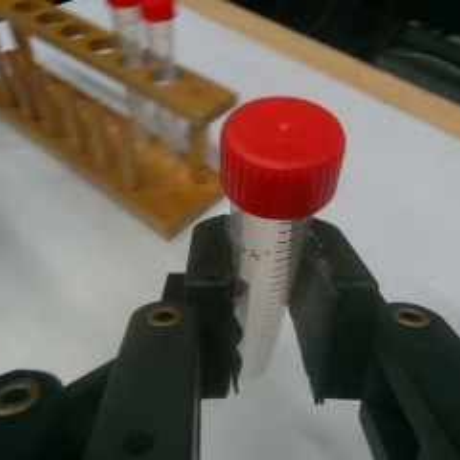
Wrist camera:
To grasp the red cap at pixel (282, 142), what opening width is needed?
roughly 0.017 m
